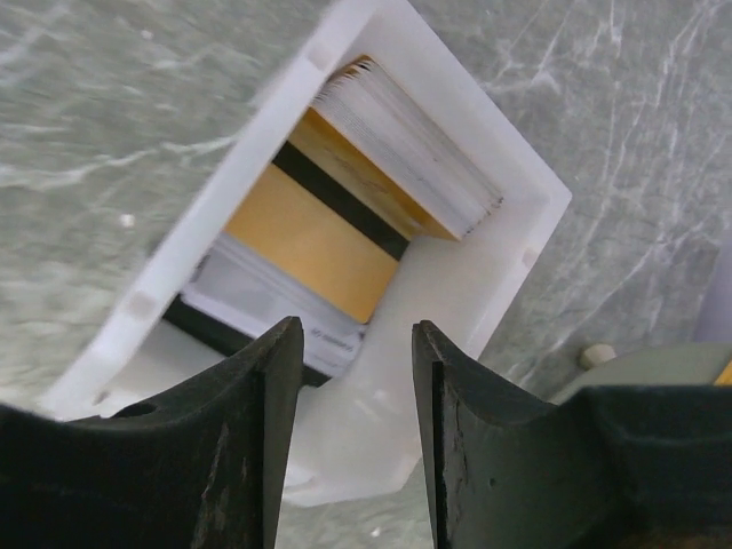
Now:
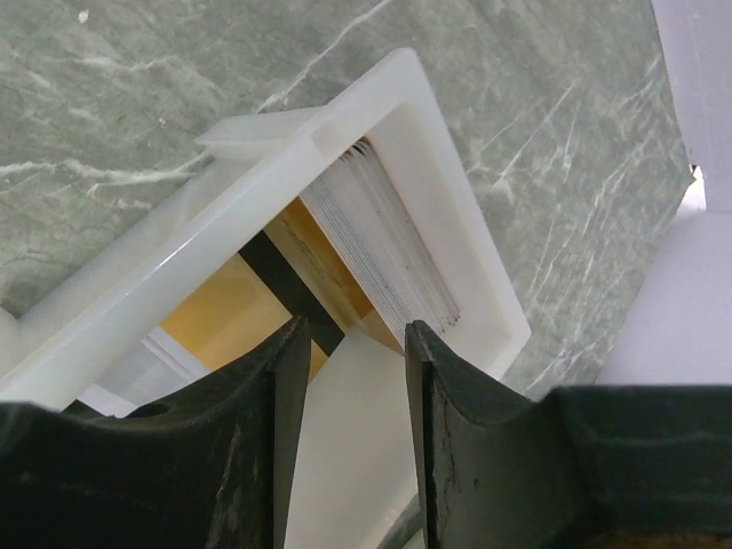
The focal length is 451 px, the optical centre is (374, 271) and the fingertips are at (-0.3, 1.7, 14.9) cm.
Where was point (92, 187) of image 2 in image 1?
[184, 160]
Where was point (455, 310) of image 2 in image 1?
[496, 193]
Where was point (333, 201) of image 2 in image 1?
[352, 115]
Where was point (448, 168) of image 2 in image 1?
[440, 57]
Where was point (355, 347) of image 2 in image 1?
[421, 252]
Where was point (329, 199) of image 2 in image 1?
[349, 114]
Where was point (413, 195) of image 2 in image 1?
[419, 91]
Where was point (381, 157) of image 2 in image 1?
[384, 67]
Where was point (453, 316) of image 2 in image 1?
[495, 198]
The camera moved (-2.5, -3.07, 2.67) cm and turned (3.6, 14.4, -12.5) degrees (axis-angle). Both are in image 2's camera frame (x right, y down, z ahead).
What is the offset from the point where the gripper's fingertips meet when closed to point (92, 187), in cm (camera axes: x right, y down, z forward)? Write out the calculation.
Match in image 1: (184, 160)
Lens distortion: small
With the camera's turn undone = (184, 160) rotated by (-3.6, -14.4, 12.5) degrees = (69, 119)
Parallax in y = 119 - 187 = -68 px
Pixels from centre = 119 - 271 = -152 px
Depth = (focal length × move down - pixels from centre × move ahead) / parallax = (451 × (-3.07) - (-152) × 2.67) / (-68) = (-1384.57 - (-405.84)) / (-68) = -978.73 / (-68) = 14.4 cm
Right of the camera ≈ -9.2 cm
Down from the camera ≈ -2.7 cm
Offset = (right, down, depth) - fingertips = (-9.2, -2.7, 14.4) - (-0.3, 1.7, 14.9) = (-8.9, -4.4, -0.5) cm
Between the fingers? no
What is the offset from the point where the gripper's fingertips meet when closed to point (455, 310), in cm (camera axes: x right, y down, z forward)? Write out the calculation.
Match in image 1: (496, 193)
Lens distortion: small
With the camera's turn undone = (496, 193) rotated by (-3.6, -14.4, 12.5) degrees = (390, 239)
Parallax in y = 239 - 310 = -71 px
Pixels from centre = 239 - 271 = -32 px
Depth = (focal length × move down - pixels from centre × move ahead) / parallax = (451 × (-3.07) - (-32) × 2.67) / (-71) = (-1384.57 - (-85.44)) / (-71) = -1299.13 / (-71) = 18.3 cm
Right of the camera = (x - centre x) × depth / focal length = (455 - 374) × 18.3 / 451 = 3.3 cm
Down from the camera = (y - centre y) × depth / focal length = (310 - 271) × 18.3 / 451 = 1.6 cm
Offset = (right, down, depth) - fingertips = (3.3, 1.6, 18.3) - (-0.3, 1.7, 14.9) = (3.6, -0.1, 3.4) cm
Between the fingers? no
